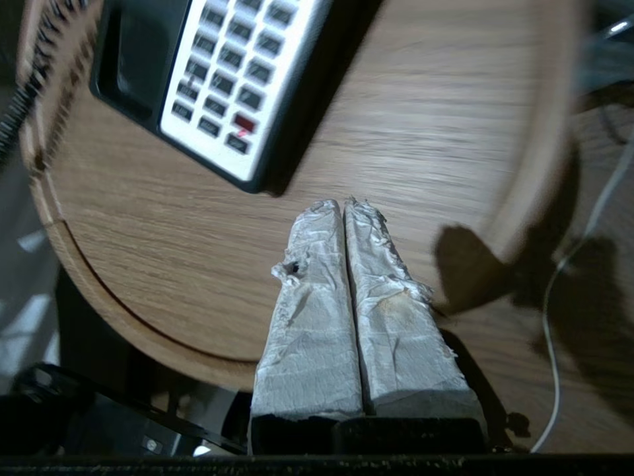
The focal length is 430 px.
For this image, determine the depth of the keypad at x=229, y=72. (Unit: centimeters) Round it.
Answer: It's about 22 centimeters away.
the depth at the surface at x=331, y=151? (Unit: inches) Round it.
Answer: That's 10 inches.
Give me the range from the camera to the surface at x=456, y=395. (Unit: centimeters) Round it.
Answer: Somewhere near 7 centimeters.
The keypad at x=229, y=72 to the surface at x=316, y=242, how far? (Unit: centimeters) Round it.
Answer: Around 15 centimeters.
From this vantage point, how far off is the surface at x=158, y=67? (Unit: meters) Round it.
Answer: Roughly 0.24 meters.
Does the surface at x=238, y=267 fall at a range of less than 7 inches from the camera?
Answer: No.
